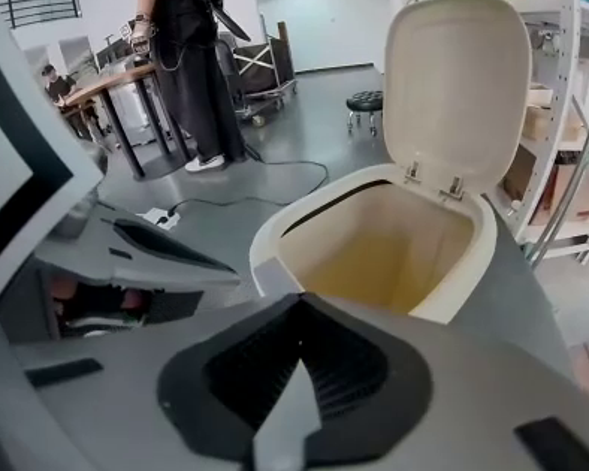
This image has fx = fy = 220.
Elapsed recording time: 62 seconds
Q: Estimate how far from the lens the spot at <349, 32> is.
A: The depth is 3.54 m.
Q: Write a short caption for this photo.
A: A gripper's view of an open, cream-coloured bin in a workshop-like room.
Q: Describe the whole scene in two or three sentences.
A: A cream-coloured container with its lid raised stands in front of grey and black gripper parts. Behind it, a person in dark clothes and white shoes stands by a round-edged wooden table, and another person is farther back on the left. The room has a grey floor with a black cable across it, a black wheeled stool, and white shelving on the right.
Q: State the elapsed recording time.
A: The elapsed recording time is 62 seconds.
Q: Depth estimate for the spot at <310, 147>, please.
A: Roughly 1.35 m from the viewpoint.
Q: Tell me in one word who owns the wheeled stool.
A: Unknown
